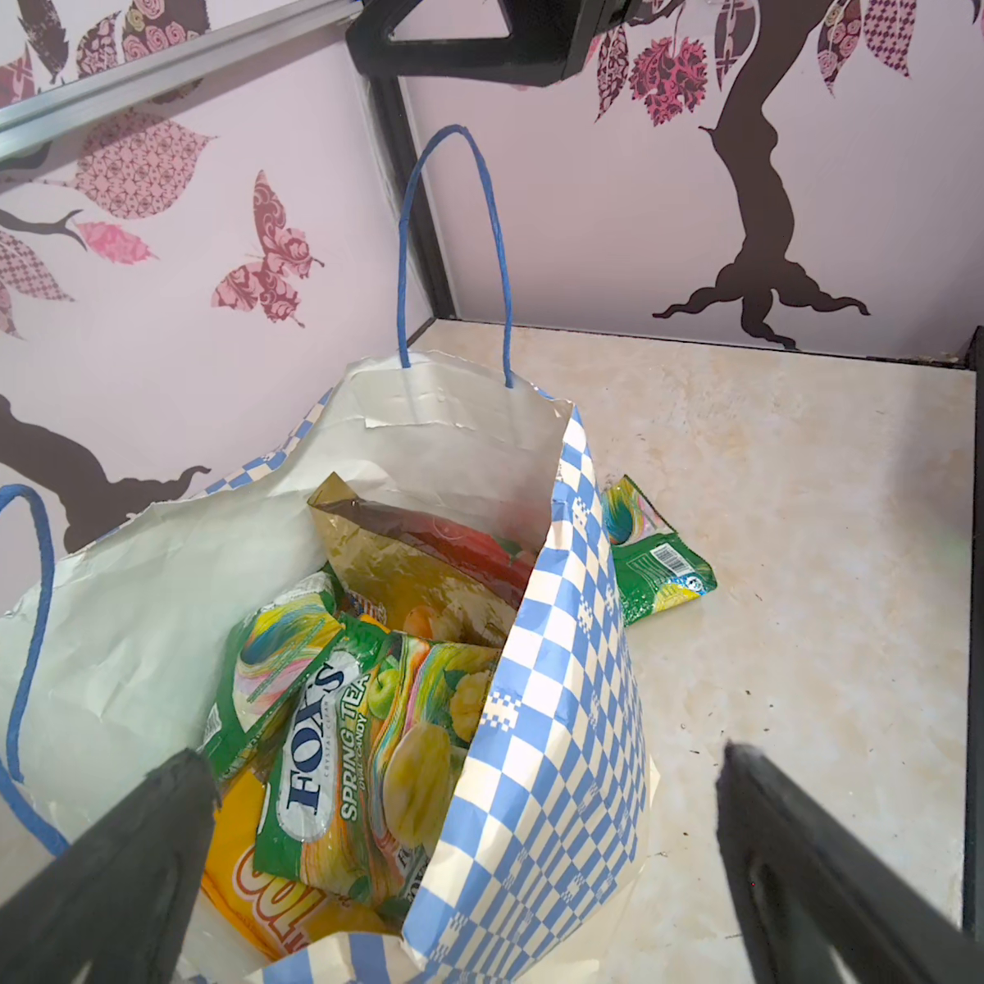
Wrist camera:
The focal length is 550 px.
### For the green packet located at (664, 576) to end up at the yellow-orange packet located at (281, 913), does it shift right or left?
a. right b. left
b. left

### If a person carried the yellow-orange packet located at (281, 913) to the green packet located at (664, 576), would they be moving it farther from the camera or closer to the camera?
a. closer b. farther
b. farther

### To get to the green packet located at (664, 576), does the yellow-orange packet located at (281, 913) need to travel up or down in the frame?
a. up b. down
a. up

